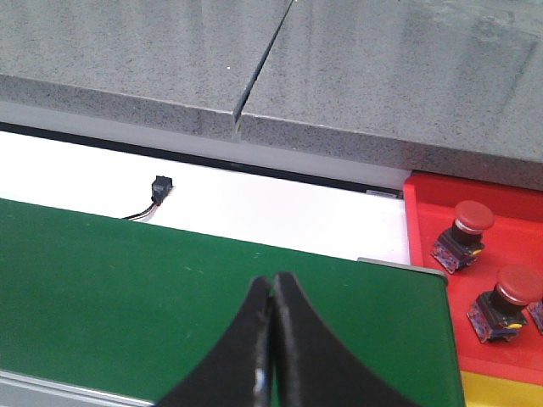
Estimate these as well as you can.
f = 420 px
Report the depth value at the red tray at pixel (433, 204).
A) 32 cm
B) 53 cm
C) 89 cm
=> B
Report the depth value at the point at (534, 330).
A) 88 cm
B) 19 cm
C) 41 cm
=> C
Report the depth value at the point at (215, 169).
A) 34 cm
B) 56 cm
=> B
